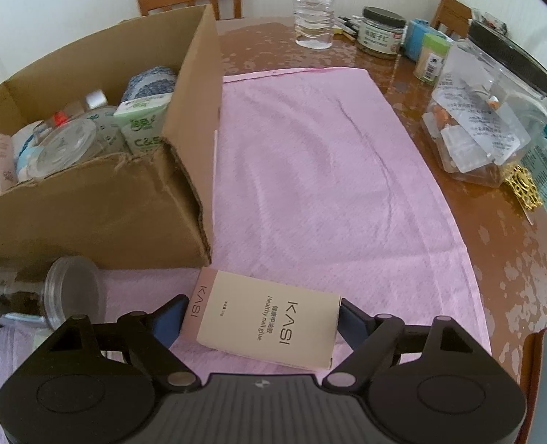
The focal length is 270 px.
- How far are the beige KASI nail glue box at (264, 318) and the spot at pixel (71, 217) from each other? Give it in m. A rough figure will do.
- 0.10 m
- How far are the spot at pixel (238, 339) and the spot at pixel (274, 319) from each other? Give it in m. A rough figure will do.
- 0.02 m
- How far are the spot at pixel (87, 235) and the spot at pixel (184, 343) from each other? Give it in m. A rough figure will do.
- 0.08 m
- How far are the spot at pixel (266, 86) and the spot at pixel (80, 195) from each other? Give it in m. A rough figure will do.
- 0.25 m
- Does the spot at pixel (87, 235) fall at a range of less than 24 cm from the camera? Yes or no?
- yes
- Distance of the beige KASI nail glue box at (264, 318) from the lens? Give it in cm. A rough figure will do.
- 12 cm
